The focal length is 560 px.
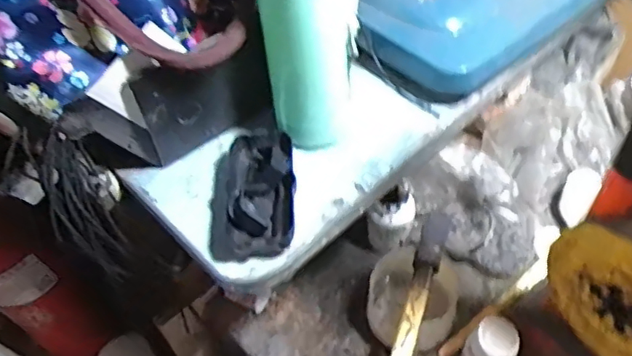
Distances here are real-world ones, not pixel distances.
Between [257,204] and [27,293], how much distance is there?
0.517m

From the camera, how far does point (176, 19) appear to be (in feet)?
1.375

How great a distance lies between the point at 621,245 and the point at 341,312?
0.296 metres

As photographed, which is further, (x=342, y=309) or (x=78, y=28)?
(x=342, y=309)

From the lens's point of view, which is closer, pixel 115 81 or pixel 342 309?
pixel 115 81

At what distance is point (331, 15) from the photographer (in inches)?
16.32

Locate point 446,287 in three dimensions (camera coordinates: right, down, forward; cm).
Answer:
(12.9, 10.8, 54.4)

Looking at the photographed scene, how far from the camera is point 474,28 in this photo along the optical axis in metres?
0.506

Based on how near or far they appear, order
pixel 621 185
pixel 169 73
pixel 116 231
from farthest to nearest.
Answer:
1. pixel 116 231
2. pixel 169 73
3. pixel 621 185

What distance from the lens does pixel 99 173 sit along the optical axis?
1.543 feet

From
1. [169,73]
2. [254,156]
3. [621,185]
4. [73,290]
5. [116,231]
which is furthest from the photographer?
[73,290]

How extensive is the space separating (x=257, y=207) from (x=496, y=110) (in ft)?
0.996

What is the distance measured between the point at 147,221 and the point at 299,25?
0.865ft

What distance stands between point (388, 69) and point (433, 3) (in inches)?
2.74

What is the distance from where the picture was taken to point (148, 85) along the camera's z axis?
40.5 cm

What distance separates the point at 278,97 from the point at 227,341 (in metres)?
0.413

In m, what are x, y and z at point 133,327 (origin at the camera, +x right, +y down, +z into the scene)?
(-0.307, 0.251, 0.939)

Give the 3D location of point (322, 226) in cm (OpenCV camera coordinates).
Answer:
(0.5, 3.7, 43.3)

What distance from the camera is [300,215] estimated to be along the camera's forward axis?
42.7cm

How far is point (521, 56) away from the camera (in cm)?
51.7

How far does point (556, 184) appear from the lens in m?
0.642

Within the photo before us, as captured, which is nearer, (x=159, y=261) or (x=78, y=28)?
(x=78, y=28)

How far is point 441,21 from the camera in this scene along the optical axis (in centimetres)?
50.2
